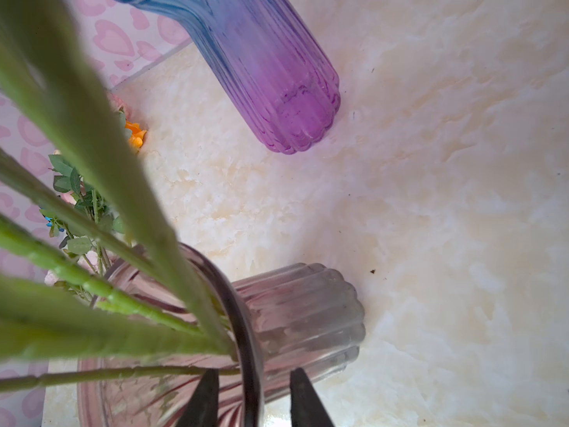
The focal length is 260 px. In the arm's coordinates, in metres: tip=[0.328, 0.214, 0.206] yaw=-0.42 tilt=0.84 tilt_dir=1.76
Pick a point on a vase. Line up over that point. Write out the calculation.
Vase: at (267, 60)
Going straight down, the gripper lands at: (250, 383)
Gap right in the picture ≈ -0.028 m, ignoring height (the point only appears right of the landing spot because of the viewpoint)
Gap up in the picture ≈ 0.195 m
Picture right, in the arm's axes = (cos(yaw), sin(yaw)) = (cos(-0.42), sin(-0.42)) = (0.913, -0.408)
Picture up, in the arm's axes = (-sin(yaw), cos(yaw)) = (0.408, 0.913)
Move = gap right × picture right + gap up × picture up = -0.028 × (0.913, -0.408) + 0.195 × (0.408, 0.913) = (0.054, 0.189) m
New position = tip + move = (0.328, 0.214) + (0.054, 0.189) = (0.382, 0.403) m
Distance to move = √(0.054² + 0.189²) = 0.197 m
Lined up already (within 0.02 m)? 0.197 ≥ 0.02, so no
